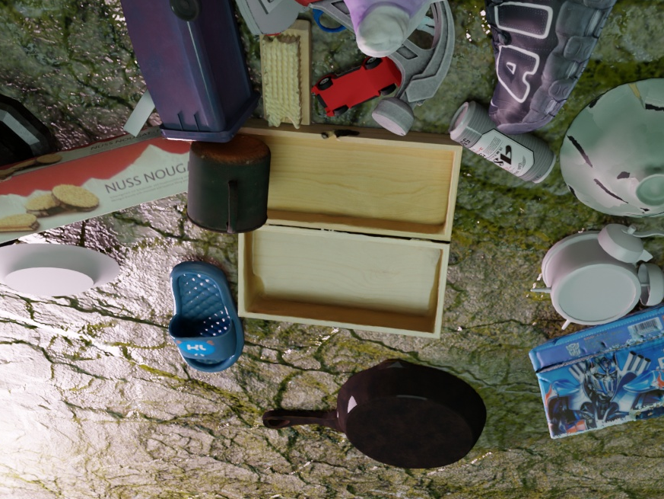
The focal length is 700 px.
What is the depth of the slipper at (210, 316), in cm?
96.1
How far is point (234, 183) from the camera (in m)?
0.668
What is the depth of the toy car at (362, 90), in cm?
69.8
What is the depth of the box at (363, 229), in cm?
80.2
